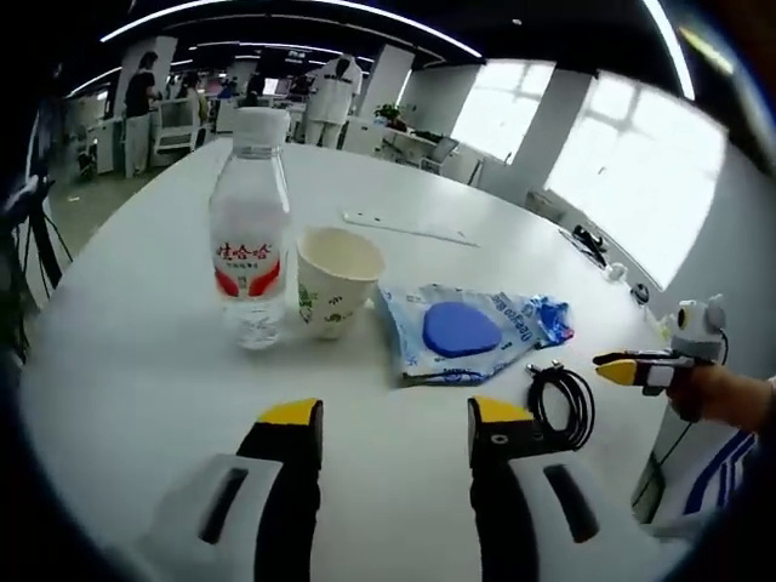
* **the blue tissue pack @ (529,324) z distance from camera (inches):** 13
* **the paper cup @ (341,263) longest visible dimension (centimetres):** 9
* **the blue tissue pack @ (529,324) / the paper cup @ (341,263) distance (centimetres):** 27
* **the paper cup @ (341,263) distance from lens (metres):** 0.21
